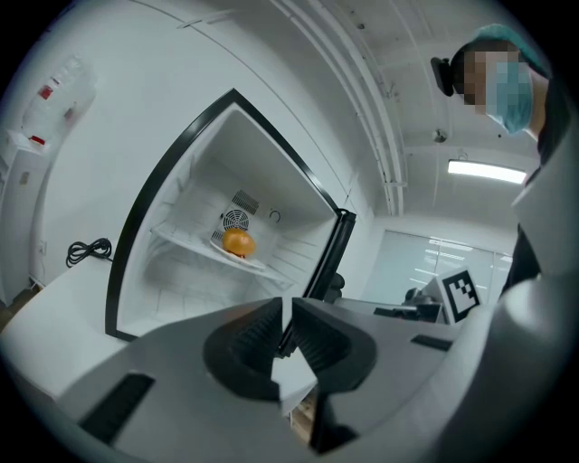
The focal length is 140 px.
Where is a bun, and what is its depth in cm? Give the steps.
Location: (238, 241)
Opposite edges: (222, 237), (254, 248)
Apparent span = √((254 - 222)² + (248 - 237)²) = 34 px
True span ≈ 8.0 cm
Depth = focal length × true span / apparent span = 140 × 8.0 / 34 = 32.9 cm
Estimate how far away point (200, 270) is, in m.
0.360
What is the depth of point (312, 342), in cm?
7.9
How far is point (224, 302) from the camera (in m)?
0.392
